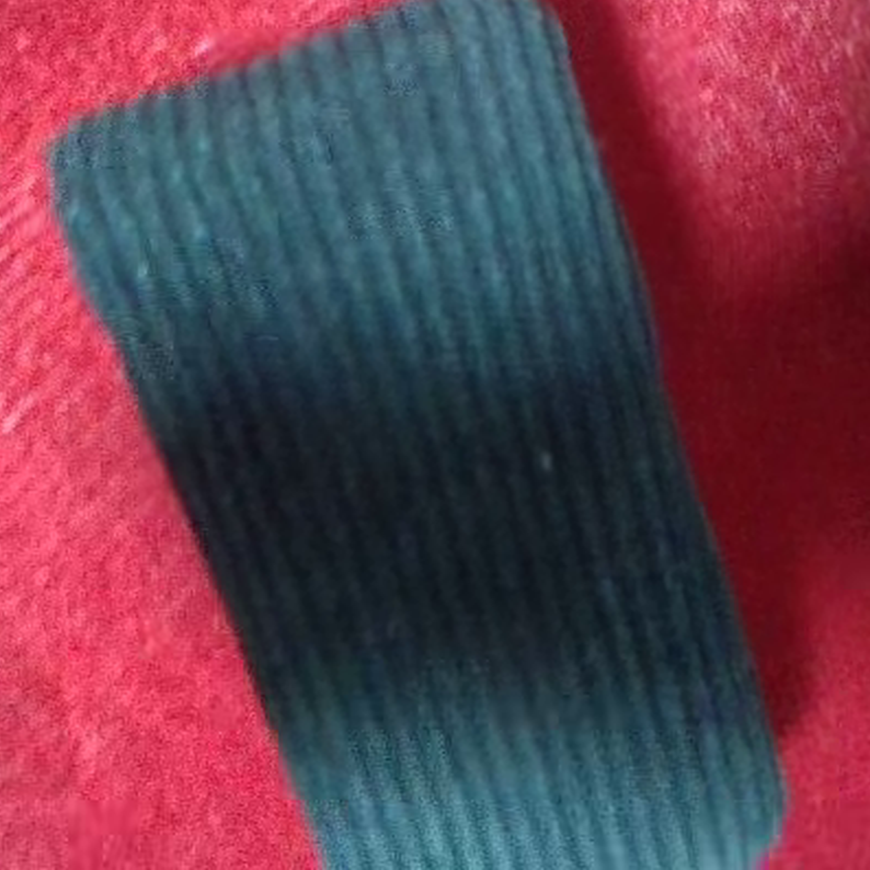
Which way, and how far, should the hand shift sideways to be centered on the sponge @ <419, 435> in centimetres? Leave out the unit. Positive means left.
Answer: +0.4
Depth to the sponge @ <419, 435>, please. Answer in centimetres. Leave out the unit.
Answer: 13.6
